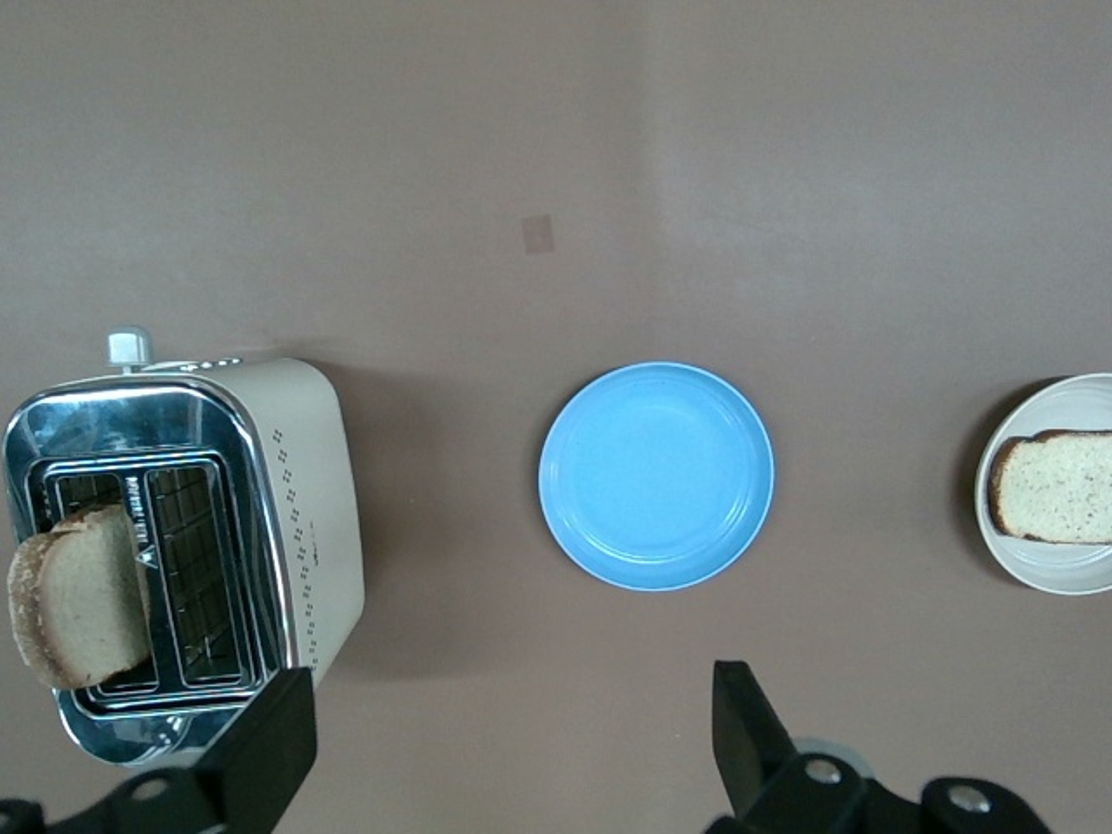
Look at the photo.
hey, in this photo is the toaster on the left or right side of the blue plate at 657,452?
1) right
2) left
2) left
In the robot's view, is the blue plate at 657,452 narrower than 0.4 m?
1) Yes
2) No
1) Yes
Left or right: which way does the blue plate at 657,452 travel to reach the slice in this shot?
1) right
2) left
1) right
